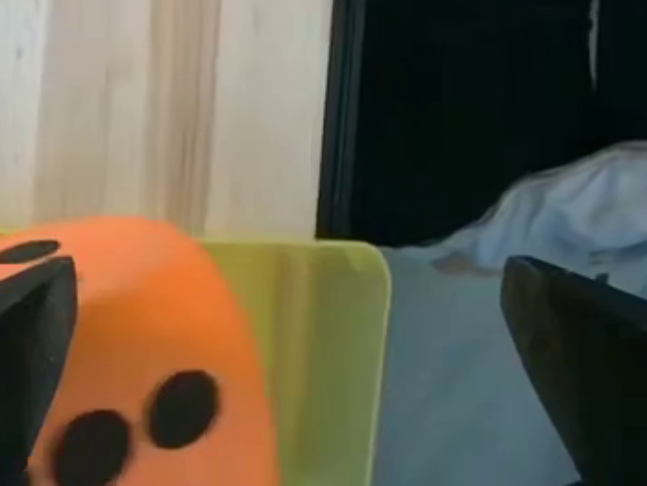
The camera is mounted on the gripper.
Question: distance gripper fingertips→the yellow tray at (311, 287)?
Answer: The fingertips are 7.1 inches from the yellow tray at (311, 287).

